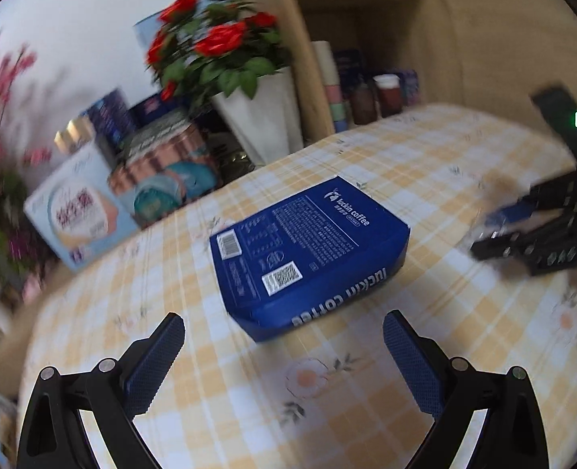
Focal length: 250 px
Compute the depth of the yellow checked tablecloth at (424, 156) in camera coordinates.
33.0 centimetres
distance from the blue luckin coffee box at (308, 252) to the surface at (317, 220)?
3.8 centimetres
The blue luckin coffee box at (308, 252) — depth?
18.9 centimetres
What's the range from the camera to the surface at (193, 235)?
33.9 centimetres
